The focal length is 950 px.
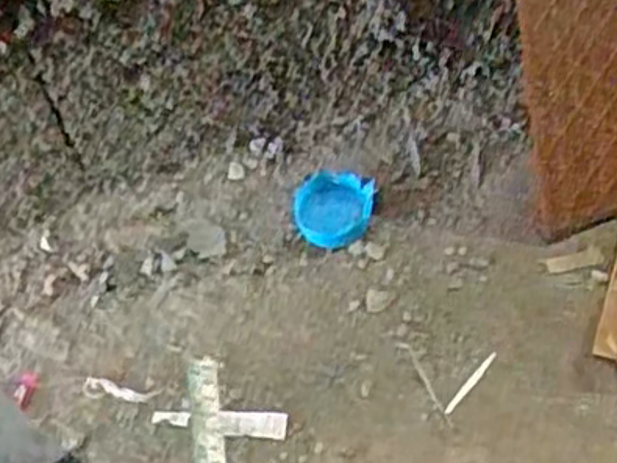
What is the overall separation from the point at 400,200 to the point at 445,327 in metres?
0.121

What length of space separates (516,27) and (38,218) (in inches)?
15.84

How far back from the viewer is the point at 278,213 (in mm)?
739

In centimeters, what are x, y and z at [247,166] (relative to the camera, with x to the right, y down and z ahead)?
(-4.7, -5.1, 74.4)

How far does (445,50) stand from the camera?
29.63 inches

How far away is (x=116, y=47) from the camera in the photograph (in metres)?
0.658

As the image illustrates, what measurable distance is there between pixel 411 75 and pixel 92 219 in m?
0.273

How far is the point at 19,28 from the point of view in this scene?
2.052 ft

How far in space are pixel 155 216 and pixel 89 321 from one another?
0.300ft

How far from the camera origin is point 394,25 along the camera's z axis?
72.3 centimetres

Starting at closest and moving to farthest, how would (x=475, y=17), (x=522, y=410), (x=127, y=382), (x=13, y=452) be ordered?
(x=13, y=452) → (x=522, y=410) → (x=127, y=382) → (x=475, y=17)

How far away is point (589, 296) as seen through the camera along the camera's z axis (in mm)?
657

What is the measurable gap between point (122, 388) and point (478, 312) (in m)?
0.253

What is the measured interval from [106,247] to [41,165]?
0.255 feet

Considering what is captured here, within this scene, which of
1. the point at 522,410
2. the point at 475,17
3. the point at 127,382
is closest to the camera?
the point at 522,410

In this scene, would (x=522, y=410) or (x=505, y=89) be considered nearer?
(x=522, y=410)

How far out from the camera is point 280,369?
66.0 centimetres

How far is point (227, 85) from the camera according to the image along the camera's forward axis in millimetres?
708

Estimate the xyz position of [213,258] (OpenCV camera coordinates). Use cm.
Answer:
(-7.1, 2.0, 72.1)

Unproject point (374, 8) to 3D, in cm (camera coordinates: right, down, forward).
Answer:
(4.9, -16.8, 70.8)

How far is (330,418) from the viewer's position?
0.632m

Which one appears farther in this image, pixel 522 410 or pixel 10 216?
pixel 10 216
